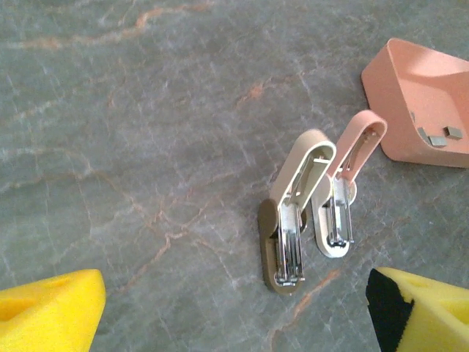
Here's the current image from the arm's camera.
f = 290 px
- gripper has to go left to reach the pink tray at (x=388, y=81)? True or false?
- false
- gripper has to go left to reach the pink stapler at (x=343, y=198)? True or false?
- false
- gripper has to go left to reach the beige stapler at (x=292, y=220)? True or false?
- false
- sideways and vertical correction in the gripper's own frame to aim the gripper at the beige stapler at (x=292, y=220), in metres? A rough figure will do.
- right 0.04 m, then down 0.04 m
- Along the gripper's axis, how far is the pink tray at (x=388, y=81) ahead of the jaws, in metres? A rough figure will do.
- 0.24 m
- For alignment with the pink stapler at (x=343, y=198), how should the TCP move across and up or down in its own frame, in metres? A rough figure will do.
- right 0.09 m, then down 0.04 m
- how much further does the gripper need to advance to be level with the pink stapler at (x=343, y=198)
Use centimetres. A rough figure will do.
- 13 cm
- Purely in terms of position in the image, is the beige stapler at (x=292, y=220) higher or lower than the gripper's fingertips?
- higher
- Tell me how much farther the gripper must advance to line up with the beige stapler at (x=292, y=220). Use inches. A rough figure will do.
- 4 in
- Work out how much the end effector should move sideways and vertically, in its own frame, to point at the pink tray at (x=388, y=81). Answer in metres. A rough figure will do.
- right 0.15 m, then up 0.03 m
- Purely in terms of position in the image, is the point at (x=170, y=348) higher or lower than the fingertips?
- lower
